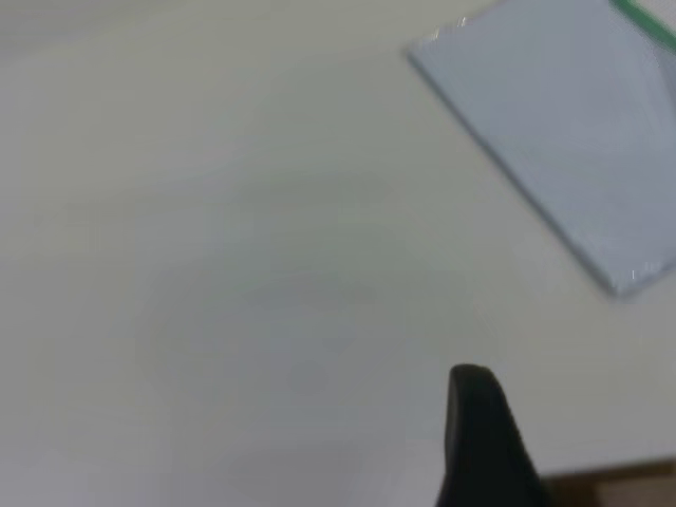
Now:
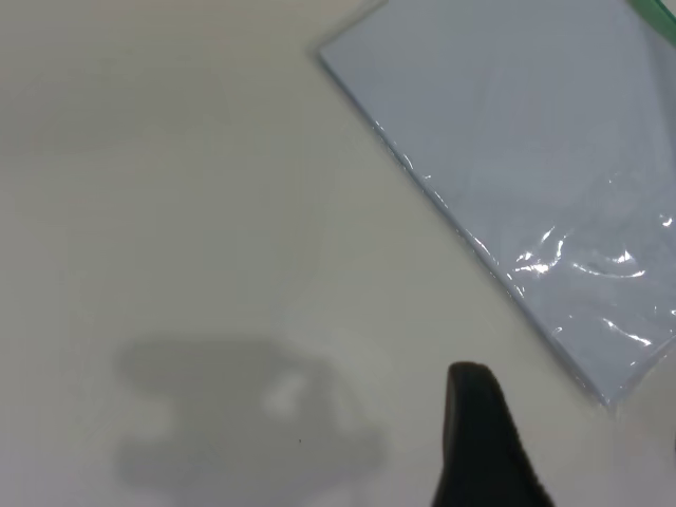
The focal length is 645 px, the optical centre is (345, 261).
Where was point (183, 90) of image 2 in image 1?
[313, 68]
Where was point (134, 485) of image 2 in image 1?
[249, 302]
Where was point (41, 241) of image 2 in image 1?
[210, 148]
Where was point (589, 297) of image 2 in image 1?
[610, 216]
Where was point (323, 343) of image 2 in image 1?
[394, 228]
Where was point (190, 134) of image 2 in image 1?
[315, 93]
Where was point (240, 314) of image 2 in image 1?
[335, 203]
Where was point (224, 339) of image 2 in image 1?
[322, 218]
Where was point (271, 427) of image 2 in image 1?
[350, 278]
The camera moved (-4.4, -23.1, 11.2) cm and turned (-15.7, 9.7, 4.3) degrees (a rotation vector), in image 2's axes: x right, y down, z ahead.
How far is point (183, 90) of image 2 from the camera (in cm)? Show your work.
Match in image 1: (313, 68)
Lens distortion: small
Corrected for the turn = (313, 68) rotated by (15.7, -9.7, -4.3) degrees = (164, -149)
Parallax in y = -149 - 90 = -239 px
Pixels from centre = -149 - 261 = -410 px
Depth = (focal length × move down - pixels from centre × move ahead) / parallax = (645 × (-23.1) - (-410) × 11.2) / (-239) = (-14899.5 - (-4592)) / (-239) = -10307.5 / (-239) = 43.1 cm
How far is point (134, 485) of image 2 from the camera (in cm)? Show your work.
Match in image 1: (249, 302)
Lens distortion: small
Corrected for the turn = (249, 302) rotated by (15.7, -9.7, -4.3) degrees = (126, 133)
Parallax in y = 133 - 485 = -352 px
Pixels from centre = 133 - 261 = -128 px
Depth = (focal length × move down - pixels from centre × move ahead) / parallax = (645 × (-23.1) - (-128) × 11.2) / (-352) = (-14899.5 - (-1433.6)) / (-352) = -13465.9 / (-352) = 38.3 cm
